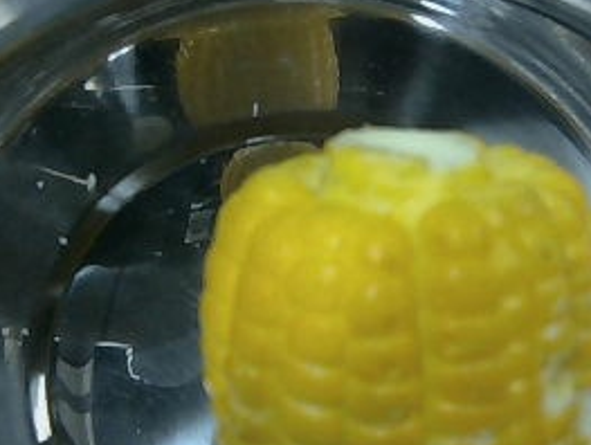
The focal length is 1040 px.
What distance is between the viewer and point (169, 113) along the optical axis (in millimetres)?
223

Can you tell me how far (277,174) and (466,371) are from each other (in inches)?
1.24

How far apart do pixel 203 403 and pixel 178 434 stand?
0.015m

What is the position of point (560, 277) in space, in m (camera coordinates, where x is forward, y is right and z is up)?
(0.119, 0.030, -0.006)

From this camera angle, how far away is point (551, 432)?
0.128 metres

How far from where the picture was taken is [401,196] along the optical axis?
4.55 inches

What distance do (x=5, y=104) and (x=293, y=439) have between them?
107 mm

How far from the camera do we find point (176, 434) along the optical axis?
0.265 metres

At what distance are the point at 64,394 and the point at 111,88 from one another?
82 millimetres

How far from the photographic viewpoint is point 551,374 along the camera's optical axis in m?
0.124

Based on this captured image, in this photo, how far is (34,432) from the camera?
252mm

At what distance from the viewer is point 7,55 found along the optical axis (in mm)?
162

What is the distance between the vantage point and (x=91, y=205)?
0.238 meters

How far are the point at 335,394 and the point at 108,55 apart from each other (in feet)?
0.353

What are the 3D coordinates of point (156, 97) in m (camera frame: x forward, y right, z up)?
(0.219, -0.029, 0.026)

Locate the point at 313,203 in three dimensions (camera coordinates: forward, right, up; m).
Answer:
(0.117, 0.002, 0.002)

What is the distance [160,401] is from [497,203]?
0.162 m

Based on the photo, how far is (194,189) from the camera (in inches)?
9.47
